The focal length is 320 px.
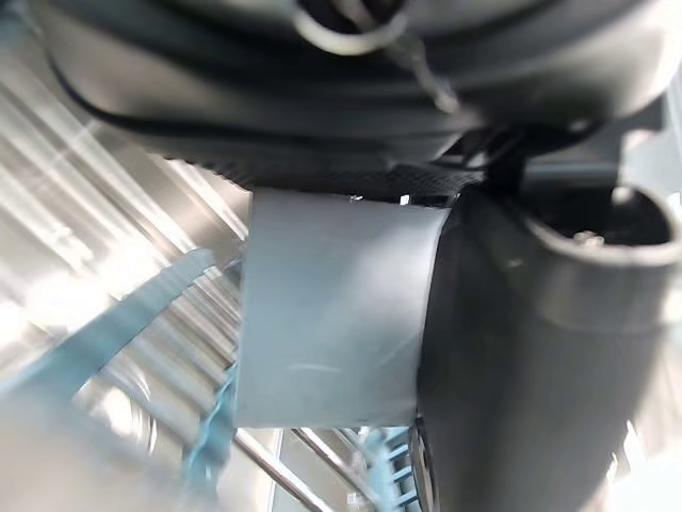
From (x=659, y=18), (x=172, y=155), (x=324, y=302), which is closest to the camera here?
(x=659, y=18)

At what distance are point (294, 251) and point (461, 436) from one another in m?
0.06

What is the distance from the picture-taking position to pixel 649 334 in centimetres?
4.5

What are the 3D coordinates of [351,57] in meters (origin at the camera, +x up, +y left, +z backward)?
(0.026, 0.001, -0.039)

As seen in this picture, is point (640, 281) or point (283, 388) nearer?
point (640, 281)

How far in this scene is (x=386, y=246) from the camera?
3.23 inches

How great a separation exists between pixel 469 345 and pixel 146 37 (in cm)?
6.7

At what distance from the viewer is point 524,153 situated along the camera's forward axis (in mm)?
48

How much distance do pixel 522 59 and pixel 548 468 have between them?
0.06 meters

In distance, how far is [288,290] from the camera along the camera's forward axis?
0.08 meters

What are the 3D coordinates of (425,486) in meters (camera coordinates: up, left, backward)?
(-0.058, -0.019, -0.086)

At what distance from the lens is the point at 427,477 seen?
0.271ft

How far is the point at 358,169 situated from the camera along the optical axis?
0.06 m

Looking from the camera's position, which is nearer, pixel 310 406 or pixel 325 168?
pixel 325 168

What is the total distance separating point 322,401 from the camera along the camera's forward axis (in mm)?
85

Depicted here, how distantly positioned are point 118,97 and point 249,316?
52mm

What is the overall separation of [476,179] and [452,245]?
0.55 inches

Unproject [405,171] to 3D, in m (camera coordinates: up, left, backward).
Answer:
(0.019, -0.009, -0.061)

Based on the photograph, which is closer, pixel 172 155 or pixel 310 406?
pixel 172 155

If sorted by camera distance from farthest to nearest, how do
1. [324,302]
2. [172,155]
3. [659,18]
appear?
1. [324,302]
2. [172,155]
3. [659,18]

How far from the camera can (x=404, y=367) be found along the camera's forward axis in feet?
0.27

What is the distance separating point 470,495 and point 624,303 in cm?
5.0

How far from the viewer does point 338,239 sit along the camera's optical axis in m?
0.08
